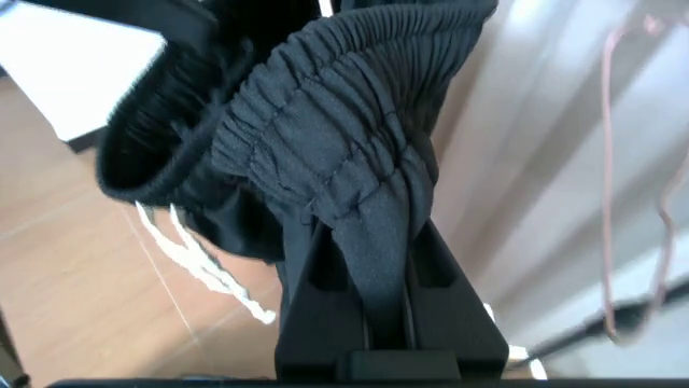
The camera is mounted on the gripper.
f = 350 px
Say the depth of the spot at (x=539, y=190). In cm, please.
81.3

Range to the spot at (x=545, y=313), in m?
1.006

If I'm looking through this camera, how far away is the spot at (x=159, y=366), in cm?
110.8

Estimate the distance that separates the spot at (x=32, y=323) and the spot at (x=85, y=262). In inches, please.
9.4

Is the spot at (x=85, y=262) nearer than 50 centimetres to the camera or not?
No.

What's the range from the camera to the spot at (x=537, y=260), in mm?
942

